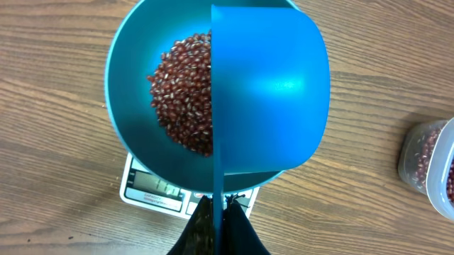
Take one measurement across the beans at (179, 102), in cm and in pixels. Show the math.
True size ≈ 10.0 cm
Endpoints: (178, 40), (180, 143)
Size in pixels = √((180 − 178)² + (143 − 40)²) = 103 px
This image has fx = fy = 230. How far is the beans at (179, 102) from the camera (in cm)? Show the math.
Depth = focal length × true size ÷ size in pixels = 230 × 10.0 ÷ 103 = 22.3 cm
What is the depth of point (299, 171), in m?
0.28
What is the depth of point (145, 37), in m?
0.19
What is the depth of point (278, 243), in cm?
29.2
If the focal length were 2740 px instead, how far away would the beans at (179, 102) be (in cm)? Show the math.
Depth = focal length × true size ÷ size in pixels = 2740 × 10.0 ÷ 103 = 266.0 cm
